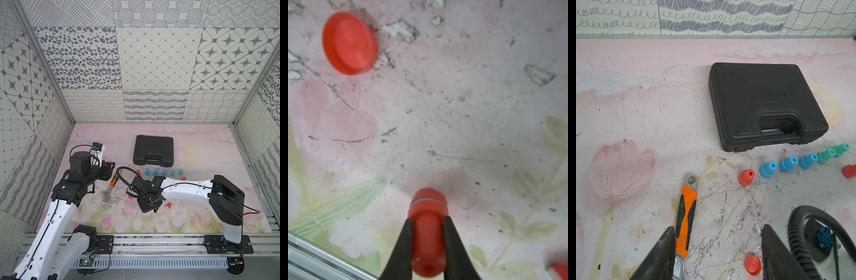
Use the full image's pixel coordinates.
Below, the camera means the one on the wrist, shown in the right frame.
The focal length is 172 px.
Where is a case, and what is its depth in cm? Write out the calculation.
Pixel: (766, 103)
Opposite edges: (763, 64), (773, 144)
Apparent span = √((773 − 763)² + (144 − 64)²) = 81 px
Actual span ≈ 18.4 cm
Depth = focal length × actual span / apparent span = 172 × 18.4 / 81 = 39.1 cm
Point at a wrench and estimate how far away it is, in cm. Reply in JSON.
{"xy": [687, 217], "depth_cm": 28.2}
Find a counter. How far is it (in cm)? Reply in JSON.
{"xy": [610, 109], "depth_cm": 35.2}
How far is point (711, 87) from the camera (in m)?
0.388
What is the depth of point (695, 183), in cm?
31.3
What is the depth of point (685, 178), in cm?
32.3
